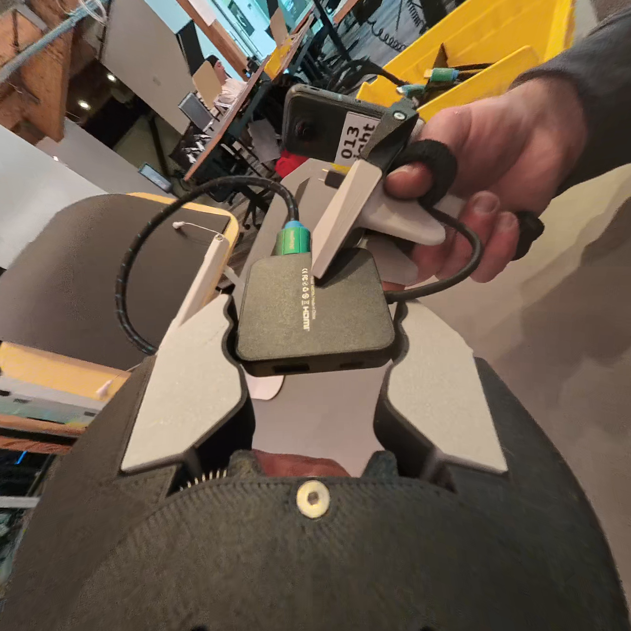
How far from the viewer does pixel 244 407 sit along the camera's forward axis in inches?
2.80

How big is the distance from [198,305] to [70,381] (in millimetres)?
179

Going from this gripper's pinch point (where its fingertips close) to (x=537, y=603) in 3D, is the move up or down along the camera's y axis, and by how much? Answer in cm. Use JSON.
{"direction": "down", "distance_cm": 5.2}

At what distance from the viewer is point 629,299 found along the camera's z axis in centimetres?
20.0

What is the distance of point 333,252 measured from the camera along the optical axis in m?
0.119

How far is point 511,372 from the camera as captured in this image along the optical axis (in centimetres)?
23.0

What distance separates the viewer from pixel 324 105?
19.5 centimetres

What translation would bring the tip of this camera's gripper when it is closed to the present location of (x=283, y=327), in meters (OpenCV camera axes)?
(-0.013, 0.015, -0.036)

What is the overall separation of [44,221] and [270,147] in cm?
311.8

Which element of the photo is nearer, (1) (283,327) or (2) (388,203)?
(1) (283,327)

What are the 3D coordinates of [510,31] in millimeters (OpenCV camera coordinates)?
(279, -407, 380)

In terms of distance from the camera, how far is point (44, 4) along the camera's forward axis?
356.4cm

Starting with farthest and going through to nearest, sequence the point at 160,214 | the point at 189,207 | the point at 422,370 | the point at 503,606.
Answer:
1. the point at 189,207
2. the point at 160,214
3. the point at 422,370
4. the point at 503,606

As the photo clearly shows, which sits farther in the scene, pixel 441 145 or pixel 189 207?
pixel 189 207

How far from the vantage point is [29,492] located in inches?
174.08

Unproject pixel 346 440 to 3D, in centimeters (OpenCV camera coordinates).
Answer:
(3.6, 14.5, 30.7)

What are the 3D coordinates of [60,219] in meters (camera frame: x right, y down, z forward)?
(-0.471, -0.178, 0.489)

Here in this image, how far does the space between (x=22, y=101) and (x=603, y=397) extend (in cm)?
798.1

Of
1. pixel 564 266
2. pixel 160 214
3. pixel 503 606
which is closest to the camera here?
pixel 503 606

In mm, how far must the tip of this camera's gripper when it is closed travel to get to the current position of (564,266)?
246

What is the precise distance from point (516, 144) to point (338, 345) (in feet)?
0.561

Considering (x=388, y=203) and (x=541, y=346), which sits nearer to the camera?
(x=388, y=203)

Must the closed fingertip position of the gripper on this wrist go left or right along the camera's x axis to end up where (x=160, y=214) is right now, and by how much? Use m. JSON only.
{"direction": "left", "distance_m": 0.106}

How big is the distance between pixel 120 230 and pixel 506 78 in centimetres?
56.2

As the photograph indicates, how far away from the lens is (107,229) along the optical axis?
0.444 meters

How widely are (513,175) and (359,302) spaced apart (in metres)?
0.149

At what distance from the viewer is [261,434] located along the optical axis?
407 mm
